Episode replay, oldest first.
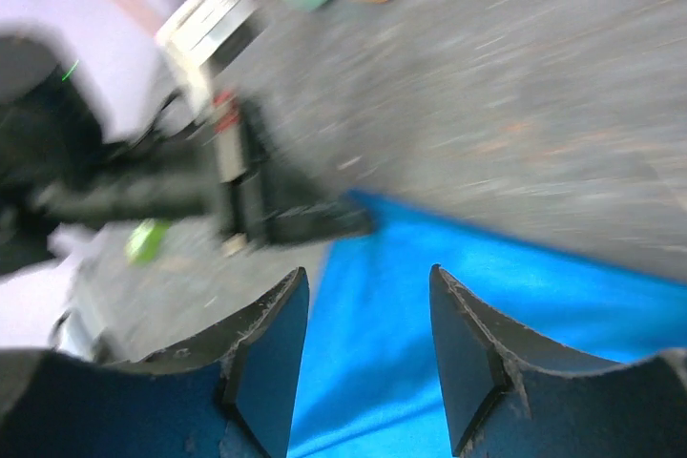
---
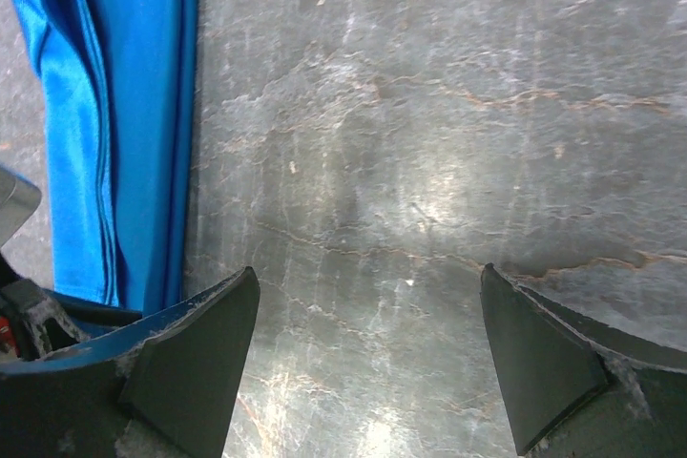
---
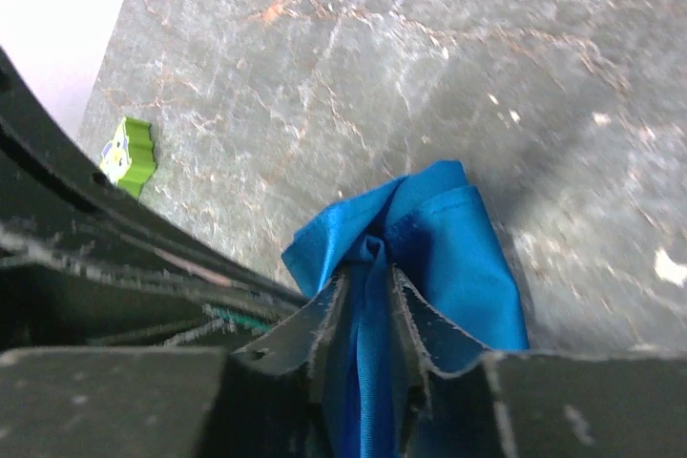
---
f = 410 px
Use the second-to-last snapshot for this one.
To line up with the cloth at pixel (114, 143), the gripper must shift left.
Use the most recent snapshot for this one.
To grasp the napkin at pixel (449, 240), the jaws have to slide right.
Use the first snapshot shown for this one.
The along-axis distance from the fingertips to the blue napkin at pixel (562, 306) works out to 0.023 m.
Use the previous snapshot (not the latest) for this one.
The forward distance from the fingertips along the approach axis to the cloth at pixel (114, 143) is 0.129 m.
